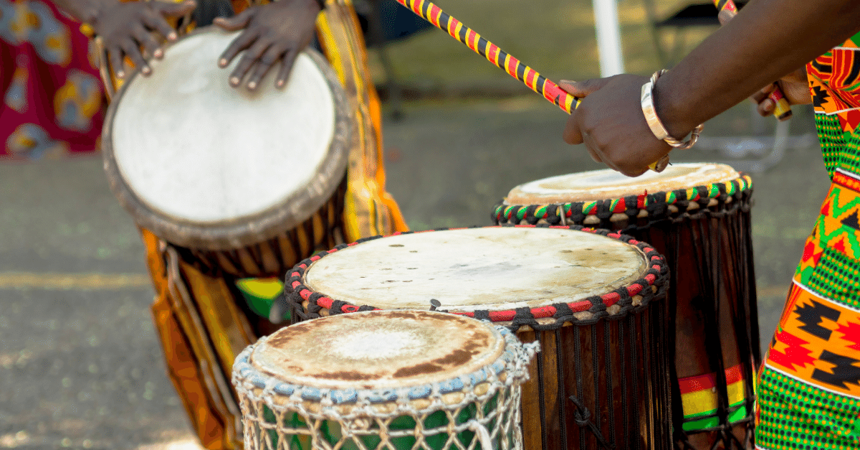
Range to the red and black rope trim seen at (517, 316)?
Approximately 1155 mm
Which one's nearer, the metal bracelet seen at (656, 120) or the second djembe drum seen at (231, 158)?
The metal bracelet
Could you tell me the width of the metal bracelet seen at (656, 120)?
Approximately 69 mm
